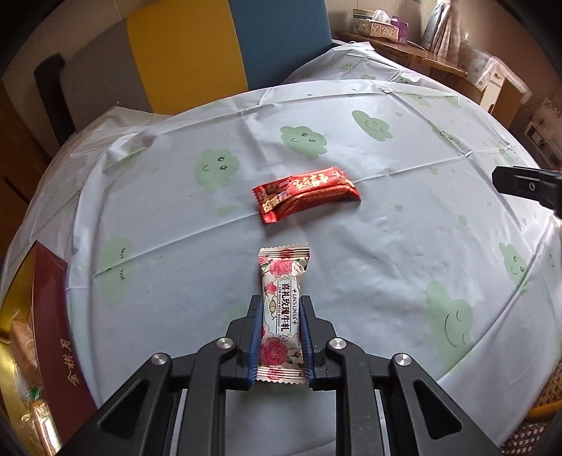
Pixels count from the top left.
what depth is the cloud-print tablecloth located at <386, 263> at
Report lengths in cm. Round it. 14
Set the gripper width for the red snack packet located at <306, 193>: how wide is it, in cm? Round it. 3
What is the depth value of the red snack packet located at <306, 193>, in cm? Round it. 15
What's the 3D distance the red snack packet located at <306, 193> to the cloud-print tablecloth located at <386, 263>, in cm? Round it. 8
